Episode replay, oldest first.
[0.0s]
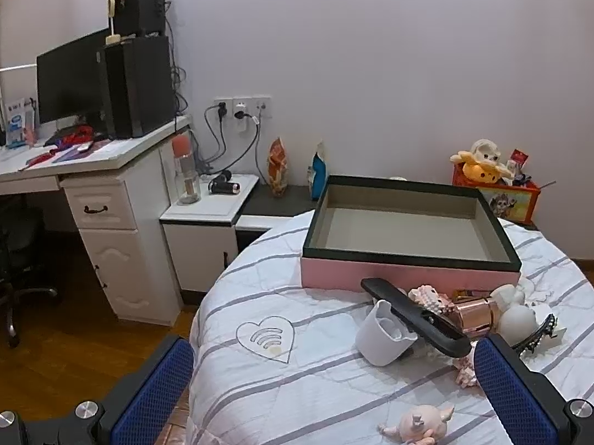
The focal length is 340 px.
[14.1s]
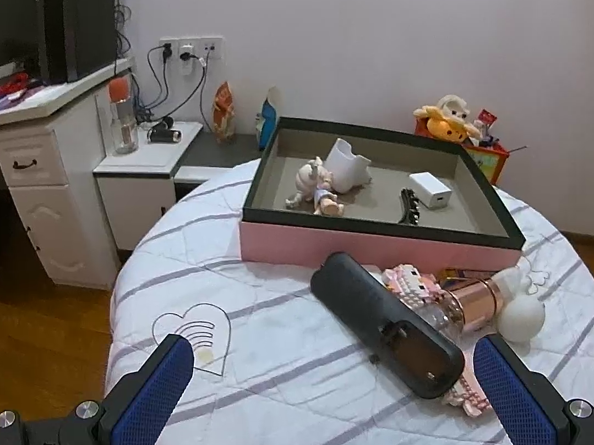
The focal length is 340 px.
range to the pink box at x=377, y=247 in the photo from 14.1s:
12.2 in
